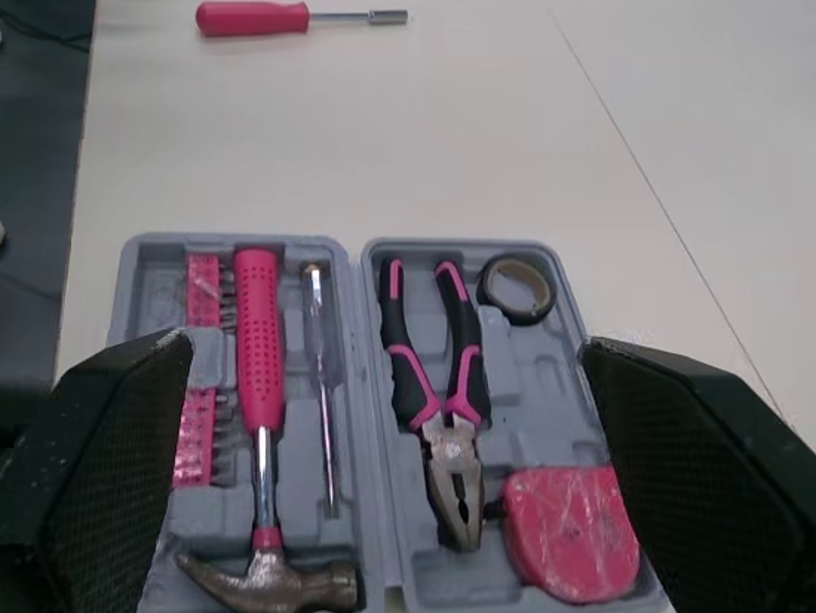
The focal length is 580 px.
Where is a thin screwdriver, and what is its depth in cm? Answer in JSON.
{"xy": [218, 17], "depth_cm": 43.1}
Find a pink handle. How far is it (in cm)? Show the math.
Position in the image: (254, 264)
Endpoints: (238, 341), (281, 340)
Size in pixels = √((281 - 238)² + (341 - 340)²) = 43 px
True size ≈ 2.1 cm
Distance from the camera = focal length · true size / size in pixels = 580 · 2.1 / 43 = 28.3 cm
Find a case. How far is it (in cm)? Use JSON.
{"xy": [545, 420], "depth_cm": 29.3}
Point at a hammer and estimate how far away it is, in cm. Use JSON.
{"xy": [275, 594], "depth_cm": 22.5}
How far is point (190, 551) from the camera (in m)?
0.238
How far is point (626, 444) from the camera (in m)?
0.088
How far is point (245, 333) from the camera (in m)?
0.285
